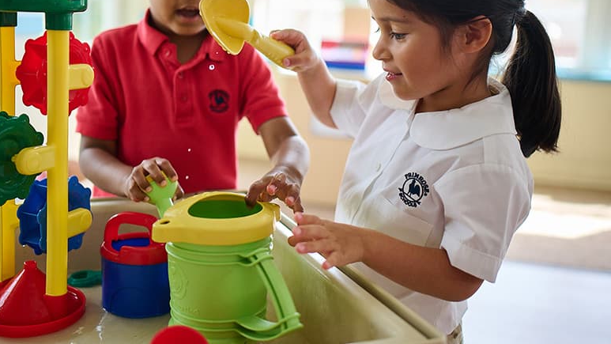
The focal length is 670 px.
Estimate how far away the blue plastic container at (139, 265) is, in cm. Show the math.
Edges: (133, 212), (136, 319)
Real size ≈ 11.2 cm
Apparent size = sqrt((136 - 133)^2 + (319 - 212)^2) = 107 px
Distance = focal length * real size / apparent size = 670 * 11.2 / 107 = 70.1 cm
